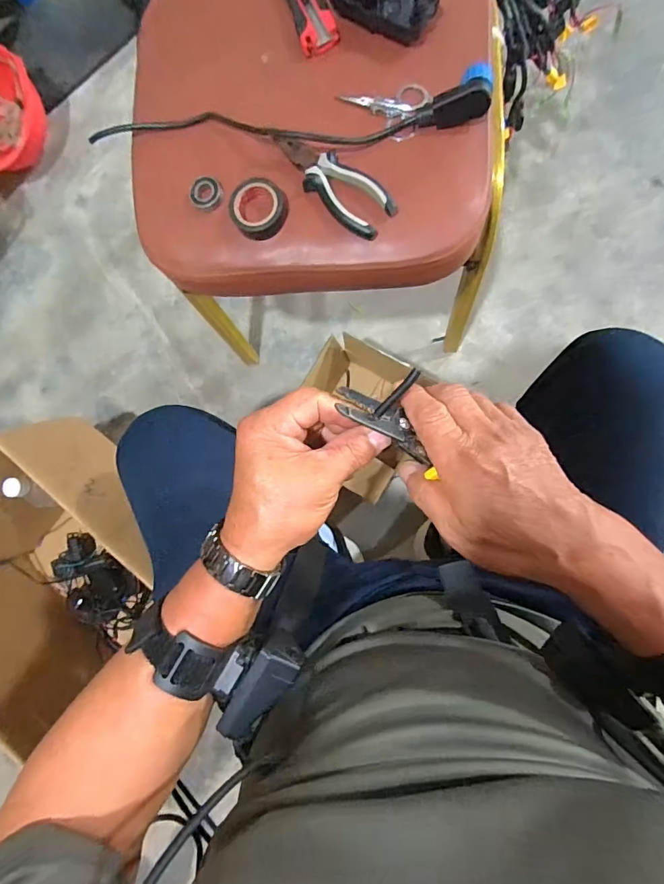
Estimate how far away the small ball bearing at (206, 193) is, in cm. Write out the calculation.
Edge pixels: (206, 176), (206, 211)
Actual size ~ 3.6 cm
Size in pixels = 211 - 176 = 35 px
Focal length ~ 450 px
Depth = focal length * actual size / size in pixels = 450 * 3.6 / 35 = 46.3 cm
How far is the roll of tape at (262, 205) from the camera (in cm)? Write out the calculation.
Edge pixels: (258, 177), (258, 240)
Actual size ~ 6.4 cm
Size in pixels = 240 - 177 = 63 px
Depth = focal length * actual size / size in pixels = 450 * 6.4 / 63 = 45.7 cm
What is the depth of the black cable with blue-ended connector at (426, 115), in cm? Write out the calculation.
Edge pixels: (89, 143), (492, 83)
Actual size ~ 40.6 cm
Size in pixels = sqrt((492 - 89)**2 + (143 - 83)**2) = 407 px
Depth = focal length * actual size / size in pixels = 450 * 40.6 / 407 = 44.9 cm
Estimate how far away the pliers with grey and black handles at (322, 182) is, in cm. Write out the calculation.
Edge pixels: (274, 140), (377, 233)
Actual size ~ 13.6 cm
Size in pixels = sqrt((377 - 274)**2 + (233 - 140)**2) = 139 px
Depth = focal length * actual size / size in pixels = 450 * 13.6 / 139 = 44.0 cm
